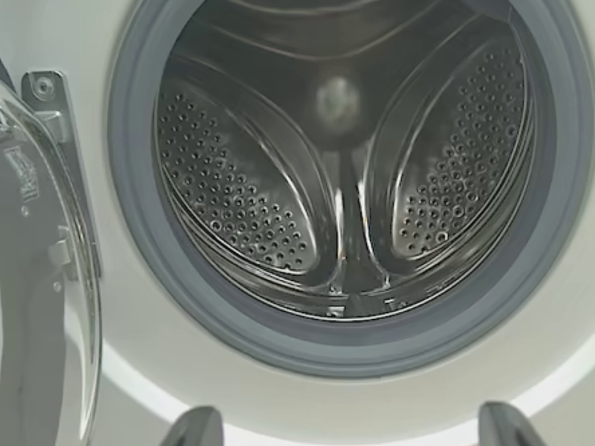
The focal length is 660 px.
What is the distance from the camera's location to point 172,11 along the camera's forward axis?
34.9 cm

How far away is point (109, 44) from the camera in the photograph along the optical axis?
1.179 feet

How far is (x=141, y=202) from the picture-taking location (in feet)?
1.334

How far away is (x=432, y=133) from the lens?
0.440 m

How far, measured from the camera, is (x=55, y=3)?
0.348 m

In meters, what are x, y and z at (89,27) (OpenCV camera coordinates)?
(-0.106, -0.099, 0.355)

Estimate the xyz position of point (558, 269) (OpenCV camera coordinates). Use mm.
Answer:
(175, 32, 428)

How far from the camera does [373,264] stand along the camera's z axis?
47.4 cm

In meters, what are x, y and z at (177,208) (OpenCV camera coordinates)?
(-0.076, -0.008, 0.428)

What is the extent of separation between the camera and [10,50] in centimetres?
35.7

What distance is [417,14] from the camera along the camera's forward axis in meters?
0.409

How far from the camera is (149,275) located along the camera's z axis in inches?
16.83

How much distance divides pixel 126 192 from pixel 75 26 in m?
0.096
